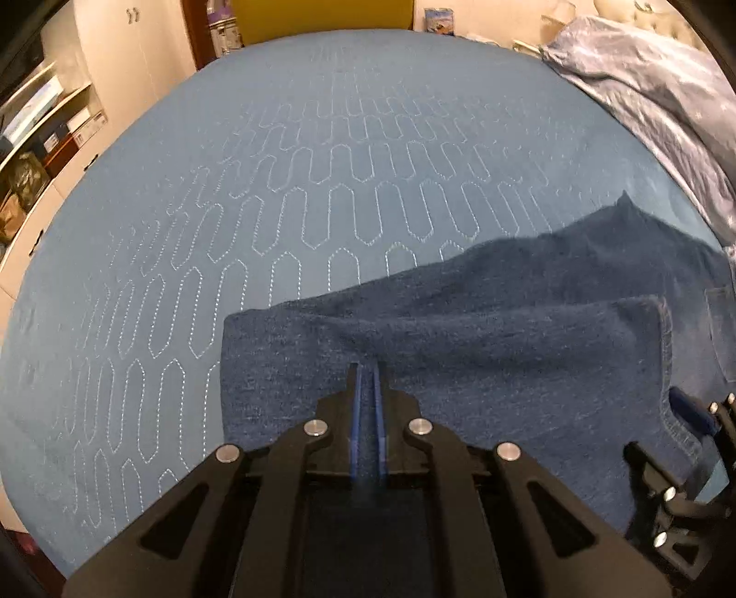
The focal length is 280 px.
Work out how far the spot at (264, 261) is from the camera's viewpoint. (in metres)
Looks like 0.171 m.
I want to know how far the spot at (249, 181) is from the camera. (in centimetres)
Approximately 21.3 cm.
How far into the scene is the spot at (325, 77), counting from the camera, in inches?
14.5 in or so.
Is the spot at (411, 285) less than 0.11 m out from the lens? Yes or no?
no
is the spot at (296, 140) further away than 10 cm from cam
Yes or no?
yes
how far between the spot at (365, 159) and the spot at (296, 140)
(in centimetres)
approx 8.3 cm
